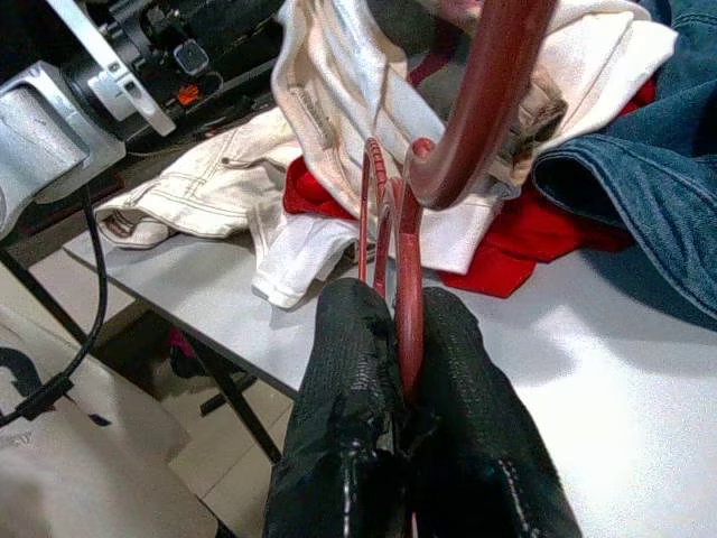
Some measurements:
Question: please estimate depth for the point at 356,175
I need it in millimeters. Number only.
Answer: 305

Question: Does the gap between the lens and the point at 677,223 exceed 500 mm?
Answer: No.

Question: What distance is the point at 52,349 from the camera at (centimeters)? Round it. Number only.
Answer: 48

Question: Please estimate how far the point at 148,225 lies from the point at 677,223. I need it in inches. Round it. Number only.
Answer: 19

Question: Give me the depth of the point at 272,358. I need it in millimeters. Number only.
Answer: 299

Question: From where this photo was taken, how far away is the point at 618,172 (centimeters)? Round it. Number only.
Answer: 24

